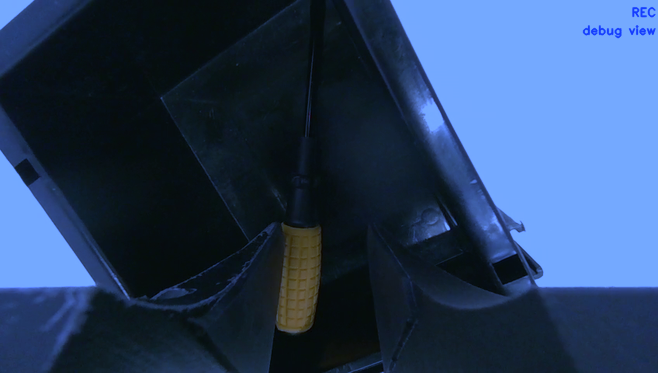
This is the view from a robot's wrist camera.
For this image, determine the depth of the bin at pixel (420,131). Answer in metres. 0.093 meters
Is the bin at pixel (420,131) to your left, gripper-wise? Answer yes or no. no
